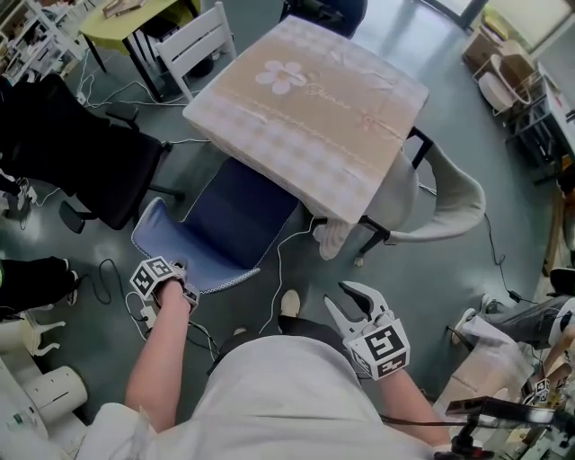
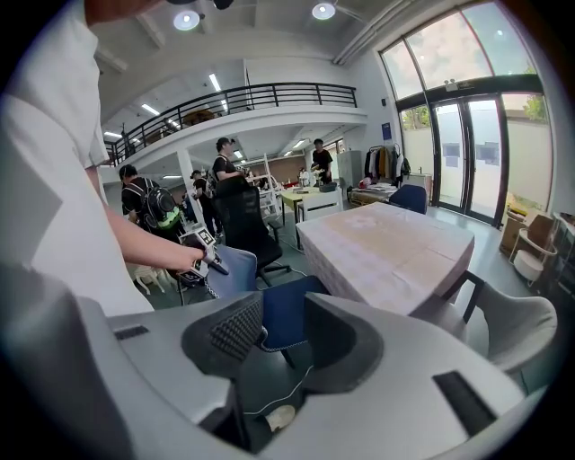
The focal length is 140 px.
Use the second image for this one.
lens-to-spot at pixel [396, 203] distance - 117 cm
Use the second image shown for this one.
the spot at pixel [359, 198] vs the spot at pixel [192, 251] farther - The spot at pixel [359, 198]
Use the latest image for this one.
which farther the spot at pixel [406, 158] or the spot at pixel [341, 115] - The spot at pixel [341, 115]
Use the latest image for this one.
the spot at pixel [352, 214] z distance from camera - 81 cm
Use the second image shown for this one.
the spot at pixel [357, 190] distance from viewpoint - 327 cm
